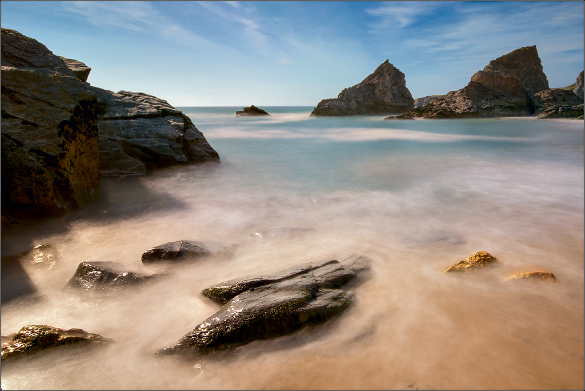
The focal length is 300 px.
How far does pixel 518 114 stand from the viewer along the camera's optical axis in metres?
37.3

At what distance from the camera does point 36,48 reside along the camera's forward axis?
6.61 m

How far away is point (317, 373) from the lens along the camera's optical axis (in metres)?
1.87

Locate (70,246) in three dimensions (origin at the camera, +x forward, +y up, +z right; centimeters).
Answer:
(366, -62, -268)

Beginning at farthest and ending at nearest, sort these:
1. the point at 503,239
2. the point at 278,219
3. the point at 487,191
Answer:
the point at 487,191, the point at 278,219, the point at 503,239

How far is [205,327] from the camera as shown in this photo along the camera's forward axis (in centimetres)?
213

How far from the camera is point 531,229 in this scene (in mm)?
4113

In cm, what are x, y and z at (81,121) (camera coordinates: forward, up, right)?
(504, 123, -350)

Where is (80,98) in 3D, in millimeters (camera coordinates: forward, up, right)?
(5078, 1621, -3544)

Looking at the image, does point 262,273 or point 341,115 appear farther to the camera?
point 341,115

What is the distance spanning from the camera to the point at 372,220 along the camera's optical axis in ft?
15.0

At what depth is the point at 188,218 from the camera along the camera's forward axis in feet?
15.5

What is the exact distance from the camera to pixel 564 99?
118 ft

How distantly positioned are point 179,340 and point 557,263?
3771 millimetres

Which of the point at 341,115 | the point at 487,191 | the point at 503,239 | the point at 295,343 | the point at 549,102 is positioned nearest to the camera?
the point at 295,343

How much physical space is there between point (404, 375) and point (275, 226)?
284 centimetres

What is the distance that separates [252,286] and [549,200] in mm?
5726

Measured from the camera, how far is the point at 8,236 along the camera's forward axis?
369 centimetres

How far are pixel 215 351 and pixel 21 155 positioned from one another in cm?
407

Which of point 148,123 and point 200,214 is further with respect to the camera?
point 148,123

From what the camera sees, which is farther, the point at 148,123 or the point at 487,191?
the point at 148,123

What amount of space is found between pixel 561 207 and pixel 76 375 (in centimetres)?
661

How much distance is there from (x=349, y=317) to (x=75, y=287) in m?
2.48
